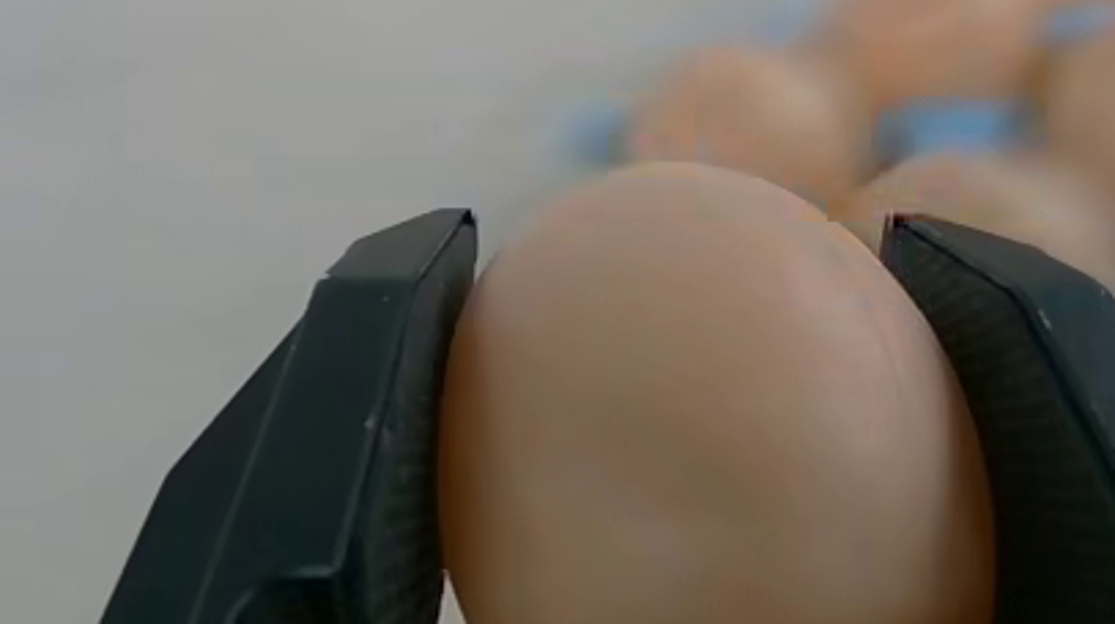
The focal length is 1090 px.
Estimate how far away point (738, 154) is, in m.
0.177
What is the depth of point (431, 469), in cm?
7.8
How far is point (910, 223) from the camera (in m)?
0.092
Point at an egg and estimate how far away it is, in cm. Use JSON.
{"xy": [713, 499], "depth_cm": 7.0}
